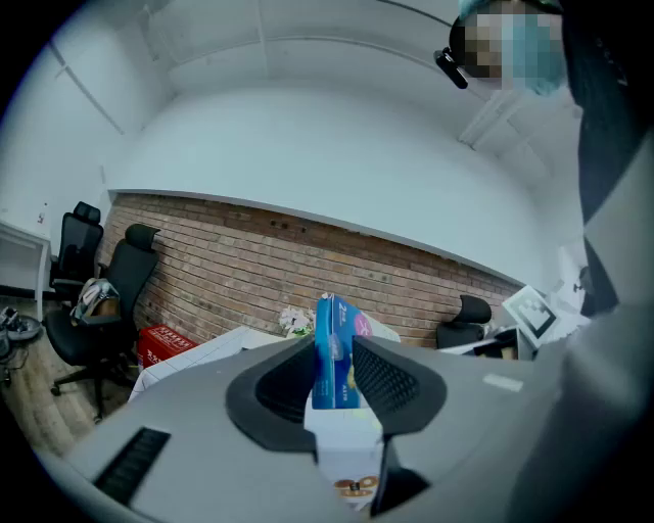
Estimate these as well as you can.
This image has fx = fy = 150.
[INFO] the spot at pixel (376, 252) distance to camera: 91.3 centimeters.
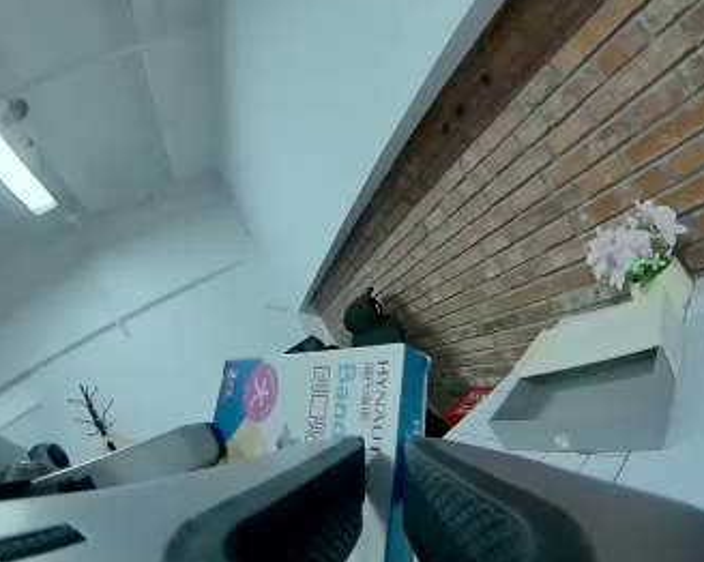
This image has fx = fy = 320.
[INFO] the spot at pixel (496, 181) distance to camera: 78.7 centimeters.
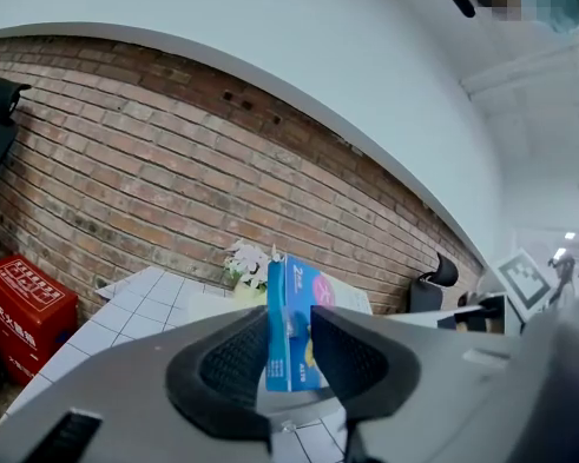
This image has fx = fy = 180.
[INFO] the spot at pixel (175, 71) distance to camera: 41.8 centimeters.
